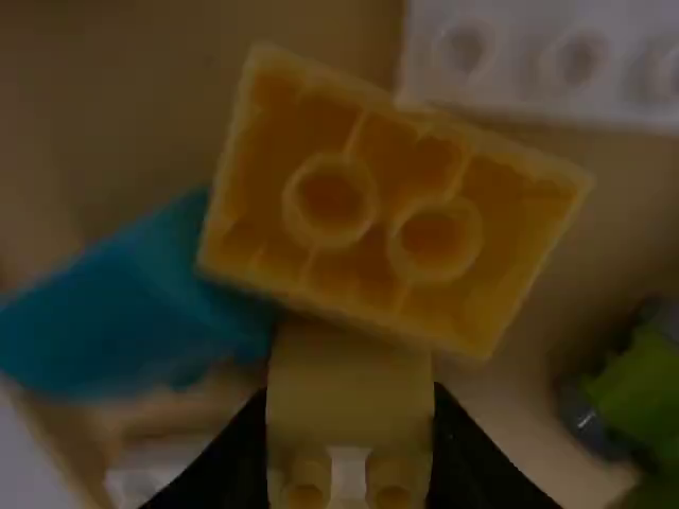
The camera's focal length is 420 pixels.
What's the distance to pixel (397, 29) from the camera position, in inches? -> Around 2.7 in.
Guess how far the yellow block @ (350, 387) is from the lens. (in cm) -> Close to 7.2 cm.
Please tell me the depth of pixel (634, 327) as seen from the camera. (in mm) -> Around 83 mm.
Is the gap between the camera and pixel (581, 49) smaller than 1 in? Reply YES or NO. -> NO
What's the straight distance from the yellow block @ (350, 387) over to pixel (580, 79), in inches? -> That's roughly 2.5 in.
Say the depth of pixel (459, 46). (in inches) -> Maybe 2.5 in.
